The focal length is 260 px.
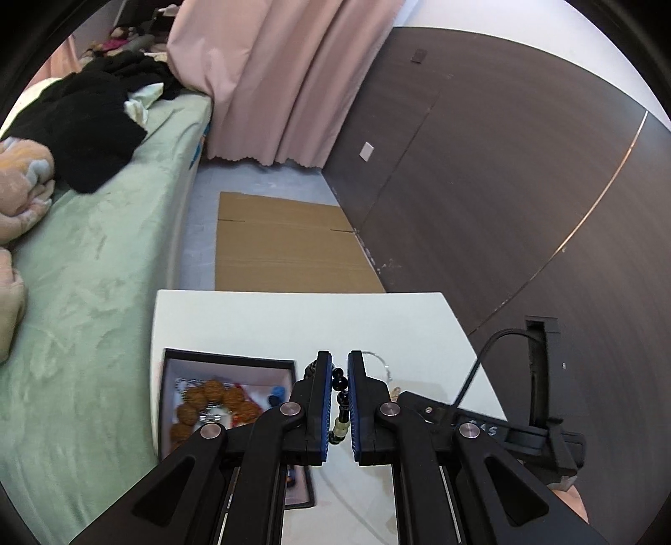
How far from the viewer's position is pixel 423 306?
397 millimetres

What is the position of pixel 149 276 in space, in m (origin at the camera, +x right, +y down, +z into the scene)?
(-0.232, -0.018, 0.255)

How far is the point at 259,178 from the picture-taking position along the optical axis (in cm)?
132.5

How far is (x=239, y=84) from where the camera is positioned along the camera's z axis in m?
0.86

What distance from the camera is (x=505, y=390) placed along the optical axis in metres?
0.60

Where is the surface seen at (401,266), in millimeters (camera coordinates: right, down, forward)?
(255, -100, 1011)

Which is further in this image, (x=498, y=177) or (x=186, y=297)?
(x=498, y=177)

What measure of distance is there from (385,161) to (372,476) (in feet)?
3.92

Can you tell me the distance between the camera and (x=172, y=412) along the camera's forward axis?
0.15m

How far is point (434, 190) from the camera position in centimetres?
84.5

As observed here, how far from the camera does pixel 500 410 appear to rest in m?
0.31

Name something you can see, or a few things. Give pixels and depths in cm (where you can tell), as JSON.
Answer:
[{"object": "dark wood wall", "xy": [503, 168], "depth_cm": 59.5}, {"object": "white table", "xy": [260, 319], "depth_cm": 27.3}, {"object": "brown walnut-bead bracelet", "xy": [201, 403]}, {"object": "green sheet", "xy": [97, 260]}, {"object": "open black jewelry box", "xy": [229, 361], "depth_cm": 17.8}]

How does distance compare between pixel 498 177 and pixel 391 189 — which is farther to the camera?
pixel 391 189

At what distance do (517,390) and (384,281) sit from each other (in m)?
0.70

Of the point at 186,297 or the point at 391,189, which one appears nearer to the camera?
the point at 186,297

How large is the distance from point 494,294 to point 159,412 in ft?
2.58

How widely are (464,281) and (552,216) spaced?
14.07 inches

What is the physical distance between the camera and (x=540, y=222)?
51.7cm
